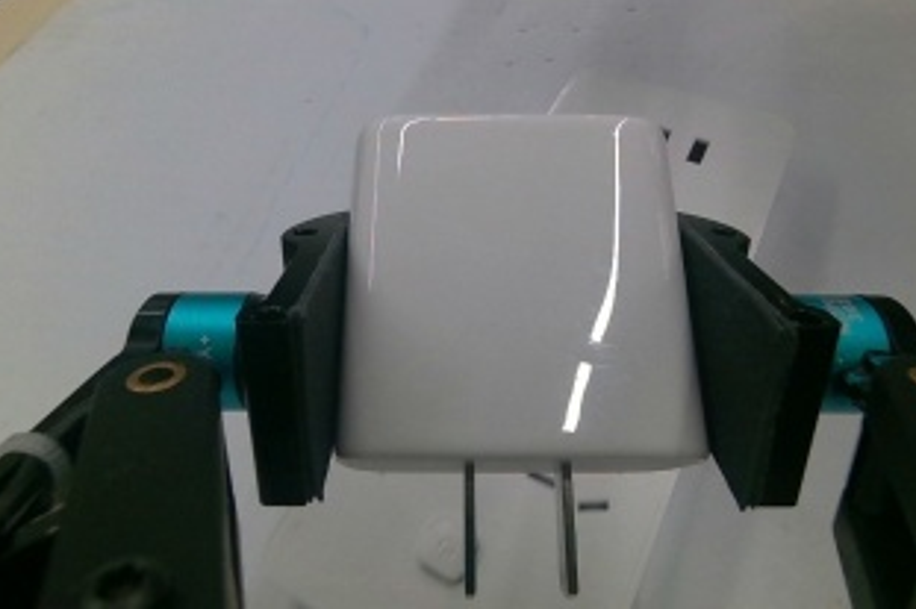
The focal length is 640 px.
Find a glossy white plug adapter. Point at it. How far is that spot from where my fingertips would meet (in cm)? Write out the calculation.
Where the fingertips would meet: pixel (505, 298), depth ≈ 11.4 cm
Glossy white plug adapter: pixel (516, 369), depth ≈ 7.7 cm
Ahead = object depth - fingertip depth = 7.7 - 11.4 = -3.7 cm
Right of the fingertips ≈ -0.2 cm
Down from the fingertips ≈ 0.6 cm
Total distance = sqrt(ahead^2 + right^2 + down^2) = sqrt((-3.7)^2 + (-0.2)^2 + 0.6^2) = 3.8 cm
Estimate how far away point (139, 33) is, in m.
0.352
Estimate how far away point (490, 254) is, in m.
0.082
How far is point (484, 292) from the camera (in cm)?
8.0
